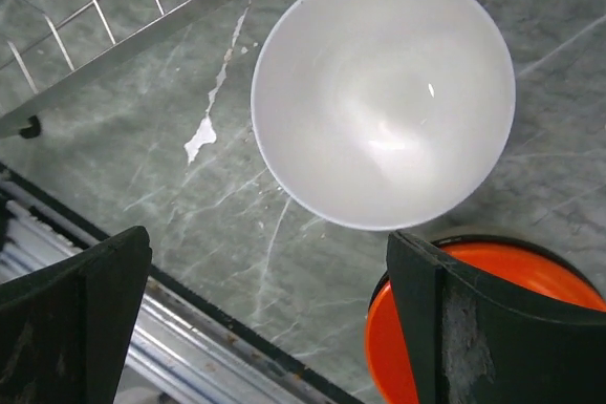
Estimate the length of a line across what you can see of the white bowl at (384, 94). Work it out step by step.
Physical size ≈ 11.6 cm
Edge pixels: (251, 98), (514, 98)
Size in the image = 514 - 251 = 263 px
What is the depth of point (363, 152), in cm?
23.7
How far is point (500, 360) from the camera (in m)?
0.070
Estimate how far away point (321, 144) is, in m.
0.229
